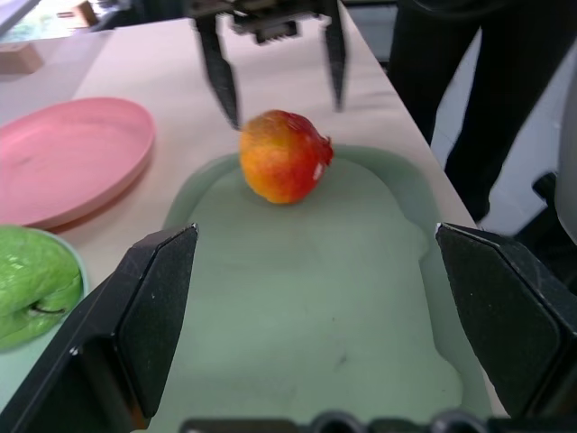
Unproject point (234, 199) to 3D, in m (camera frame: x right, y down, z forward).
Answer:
(-0.043, -0.015, 0.288)

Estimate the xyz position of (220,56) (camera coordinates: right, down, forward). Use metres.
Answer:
(-0.045, -0.107, 0.234)

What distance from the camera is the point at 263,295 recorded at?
8.97 inches

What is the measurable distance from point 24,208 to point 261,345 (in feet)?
0.810

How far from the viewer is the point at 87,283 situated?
0.233 metres

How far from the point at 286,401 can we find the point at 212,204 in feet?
0.524

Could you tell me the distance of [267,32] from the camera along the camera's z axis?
23.8 cm

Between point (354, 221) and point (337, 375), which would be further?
point (354, 221)

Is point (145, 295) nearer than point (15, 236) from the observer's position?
Yes

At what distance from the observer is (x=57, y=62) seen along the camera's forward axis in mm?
548

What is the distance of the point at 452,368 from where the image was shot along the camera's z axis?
0.608ft

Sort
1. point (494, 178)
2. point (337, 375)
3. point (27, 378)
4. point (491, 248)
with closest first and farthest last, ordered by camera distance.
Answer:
point (27, 378), point (491, 248), point (337, 375), point (494, 178)

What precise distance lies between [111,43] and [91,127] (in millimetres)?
276

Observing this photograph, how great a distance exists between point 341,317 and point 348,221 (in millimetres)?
76

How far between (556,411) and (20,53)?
0.703m

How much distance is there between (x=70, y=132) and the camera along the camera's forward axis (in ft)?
1.276

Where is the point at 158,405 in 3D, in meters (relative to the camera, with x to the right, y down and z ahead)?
(-0.026, 0.038, 0.072)

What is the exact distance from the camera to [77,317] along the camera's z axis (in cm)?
6.1

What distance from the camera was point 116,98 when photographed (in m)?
0.401

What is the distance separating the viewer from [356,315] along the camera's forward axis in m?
0.212

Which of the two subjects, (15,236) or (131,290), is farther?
(15,236)

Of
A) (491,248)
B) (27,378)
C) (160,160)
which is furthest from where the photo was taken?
(160,160)

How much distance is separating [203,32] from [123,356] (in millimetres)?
221
